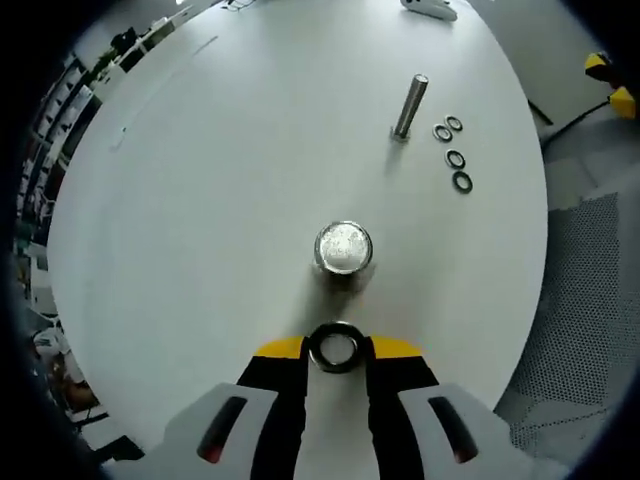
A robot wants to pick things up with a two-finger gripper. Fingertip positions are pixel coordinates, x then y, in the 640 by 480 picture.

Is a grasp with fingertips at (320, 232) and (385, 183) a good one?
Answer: No

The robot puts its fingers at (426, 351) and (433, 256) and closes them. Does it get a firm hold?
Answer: No

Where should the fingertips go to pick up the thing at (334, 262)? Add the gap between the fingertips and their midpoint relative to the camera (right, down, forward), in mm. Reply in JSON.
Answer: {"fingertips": [[298, 250], [386, 263]], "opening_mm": 41, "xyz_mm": [4, 6, 97]}

